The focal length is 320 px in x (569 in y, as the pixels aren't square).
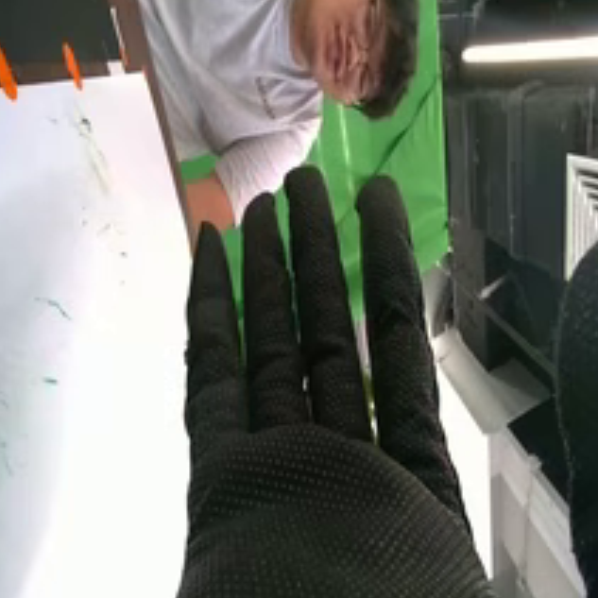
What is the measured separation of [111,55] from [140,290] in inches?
5.54

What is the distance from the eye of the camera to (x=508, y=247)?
1741 mm

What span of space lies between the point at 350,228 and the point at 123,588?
1.142 m

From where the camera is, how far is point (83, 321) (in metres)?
0.206

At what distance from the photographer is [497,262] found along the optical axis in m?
1.875

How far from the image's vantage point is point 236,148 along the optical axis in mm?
687

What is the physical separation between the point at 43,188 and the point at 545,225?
1937mm

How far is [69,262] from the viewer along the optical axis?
203mm

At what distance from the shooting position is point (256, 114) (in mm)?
677

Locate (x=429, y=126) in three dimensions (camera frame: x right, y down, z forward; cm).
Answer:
(49.3, -36.8, 119.9)

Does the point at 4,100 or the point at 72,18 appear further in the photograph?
the point at 72,18

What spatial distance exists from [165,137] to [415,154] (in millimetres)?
1009

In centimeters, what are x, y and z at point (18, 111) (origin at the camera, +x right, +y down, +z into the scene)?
(-16.1, -6.0, 18.4)

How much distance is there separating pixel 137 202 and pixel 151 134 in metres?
0.097

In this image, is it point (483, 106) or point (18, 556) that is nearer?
point (18, 556)

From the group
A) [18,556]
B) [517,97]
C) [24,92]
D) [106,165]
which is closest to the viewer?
[18,556]

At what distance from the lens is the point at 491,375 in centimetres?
221.2

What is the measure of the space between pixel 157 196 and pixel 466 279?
206.1 centimetres

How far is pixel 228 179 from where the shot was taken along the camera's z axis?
0.668 meters

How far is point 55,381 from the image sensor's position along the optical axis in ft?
0.571

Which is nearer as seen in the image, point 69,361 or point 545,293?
point 69,361

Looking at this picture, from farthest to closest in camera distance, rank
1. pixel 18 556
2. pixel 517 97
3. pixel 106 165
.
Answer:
pixel 517 97 → pixel 106 165 → pixel 18 556

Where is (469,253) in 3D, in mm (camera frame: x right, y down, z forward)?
(1062, -160, 1979)
